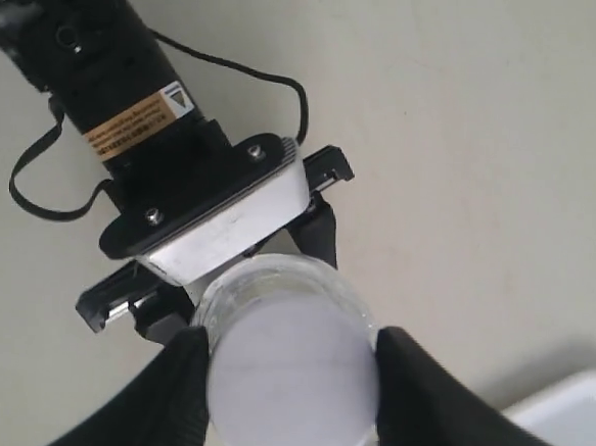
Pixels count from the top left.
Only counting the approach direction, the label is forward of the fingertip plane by 14.8 cm.
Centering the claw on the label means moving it 5.6 cm to the left and 4.3 cm up.
